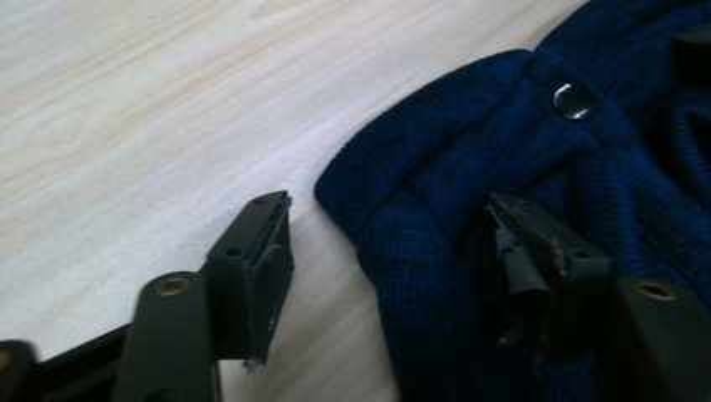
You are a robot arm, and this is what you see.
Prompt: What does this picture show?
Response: A black two-fingered gripper is positioned around the edge of a dark blue knitted fabric item with a shiny round snap, lying on a light wood-grain surface.

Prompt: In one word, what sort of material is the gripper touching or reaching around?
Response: Fabric

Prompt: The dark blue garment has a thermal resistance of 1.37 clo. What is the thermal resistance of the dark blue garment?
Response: 1.37 clo

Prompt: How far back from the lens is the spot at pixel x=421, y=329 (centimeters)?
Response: Around 8.0 centimeters

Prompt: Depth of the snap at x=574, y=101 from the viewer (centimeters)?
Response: Around 10.0 centimeters

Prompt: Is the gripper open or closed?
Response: It is open.

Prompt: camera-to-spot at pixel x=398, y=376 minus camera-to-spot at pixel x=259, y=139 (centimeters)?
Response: Around -2.8 centimeters

